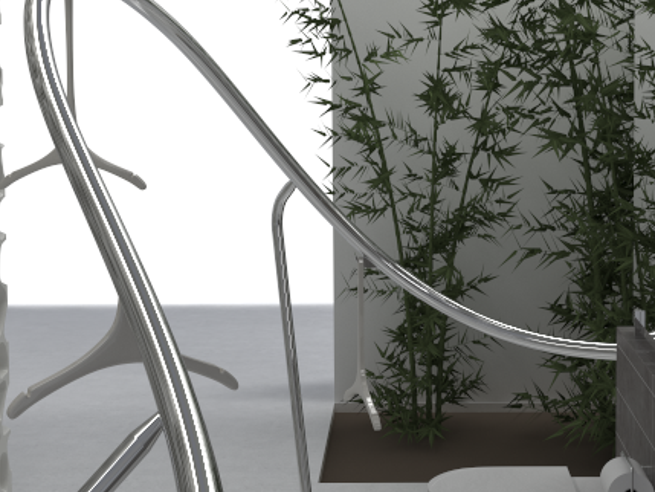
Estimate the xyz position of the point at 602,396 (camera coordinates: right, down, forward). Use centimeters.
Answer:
(119, 65, 589)

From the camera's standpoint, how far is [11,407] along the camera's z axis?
2.37 metres

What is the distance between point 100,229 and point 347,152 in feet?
14.6

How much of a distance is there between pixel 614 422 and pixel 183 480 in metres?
4.38

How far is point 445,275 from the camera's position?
6.31 m

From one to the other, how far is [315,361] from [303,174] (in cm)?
347

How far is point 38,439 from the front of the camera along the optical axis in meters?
6.53

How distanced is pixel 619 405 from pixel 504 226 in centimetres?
298

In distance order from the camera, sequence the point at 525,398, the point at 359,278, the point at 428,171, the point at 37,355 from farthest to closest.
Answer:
the point at 37,355
the point at 428,171
the point at 525,398
the point at 359,278

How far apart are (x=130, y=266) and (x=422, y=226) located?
4.27 m

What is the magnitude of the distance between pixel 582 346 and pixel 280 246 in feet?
3.66

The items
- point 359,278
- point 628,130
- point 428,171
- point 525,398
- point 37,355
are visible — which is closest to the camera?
point 359,278

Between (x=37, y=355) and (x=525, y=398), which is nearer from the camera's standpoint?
(x=525, y=398)

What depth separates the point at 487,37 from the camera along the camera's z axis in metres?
5.99

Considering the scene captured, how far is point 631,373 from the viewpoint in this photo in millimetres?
3737

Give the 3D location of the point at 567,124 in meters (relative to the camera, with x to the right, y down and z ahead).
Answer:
(1.22, -0.61, 6.80)

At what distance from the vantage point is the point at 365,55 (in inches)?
268

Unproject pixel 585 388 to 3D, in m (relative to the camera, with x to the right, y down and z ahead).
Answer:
(1.15, 0.64, 6.08)

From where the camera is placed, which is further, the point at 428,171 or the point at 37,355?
the point at 37,355

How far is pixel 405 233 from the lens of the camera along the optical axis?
693cm

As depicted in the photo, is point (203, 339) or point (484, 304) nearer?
point (484, 304)

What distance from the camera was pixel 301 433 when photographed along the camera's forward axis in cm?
481

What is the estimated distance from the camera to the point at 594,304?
6383 mm
